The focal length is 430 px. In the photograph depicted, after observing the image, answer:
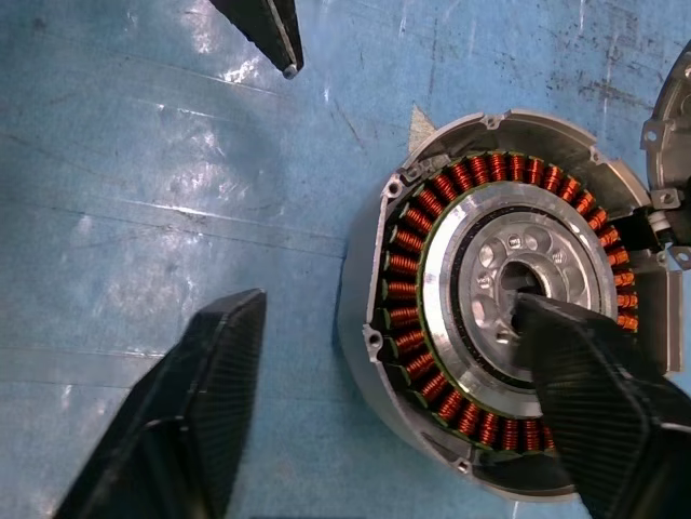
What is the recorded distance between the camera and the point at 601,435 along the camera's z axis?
0.068 meters

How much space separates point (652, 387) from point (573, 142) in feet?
0.246

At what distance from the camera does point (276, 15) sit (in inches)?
3.48

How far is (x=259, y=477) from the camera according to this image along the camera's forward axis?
11.0cm

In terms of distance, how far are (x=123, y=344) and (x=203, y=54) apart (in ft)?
0.274

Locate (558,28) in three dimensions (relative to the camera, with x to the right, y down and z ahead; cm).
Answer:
(8.7, -9.3, 16.7)

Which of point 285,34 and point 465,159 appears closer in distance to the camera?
point 285,34

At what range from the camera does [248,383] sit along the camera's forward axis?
89 millimetres

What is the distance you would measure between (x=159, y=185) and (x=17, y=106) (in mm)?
38

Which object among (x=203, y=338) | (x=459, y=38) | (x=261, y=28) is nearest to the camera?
(x=203, y=338)

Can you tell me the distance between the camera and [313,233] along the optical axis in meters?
0.124

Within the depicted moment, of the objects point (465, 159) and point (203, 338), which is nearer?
point (203, 338)

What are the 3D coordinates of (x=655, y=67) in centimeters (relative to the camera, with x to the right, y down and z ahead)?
(13.6, -8.4, 18.1)

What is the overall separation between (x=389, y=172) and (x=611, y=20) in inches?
5.13

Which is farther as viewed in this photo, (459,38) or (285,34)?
(459,38)

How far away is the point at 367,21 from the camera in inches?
5.50

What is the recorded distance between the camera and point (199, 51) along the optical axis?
0.399 ft

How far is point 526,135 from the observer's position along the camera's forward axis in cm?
11.6

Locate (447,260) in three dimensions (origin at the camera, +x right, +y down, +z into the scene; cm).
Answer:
(2.6, 0.0, 10.4)

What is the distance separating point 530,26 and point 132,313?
0.172 meters

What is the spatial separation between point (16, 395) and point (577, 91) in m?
0.204

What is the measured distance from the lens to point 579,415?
75 mm

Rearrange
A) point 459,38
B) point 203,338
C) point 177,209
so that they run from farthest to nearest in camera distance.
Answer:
point 459,38 > point 177,209 > point 203,338
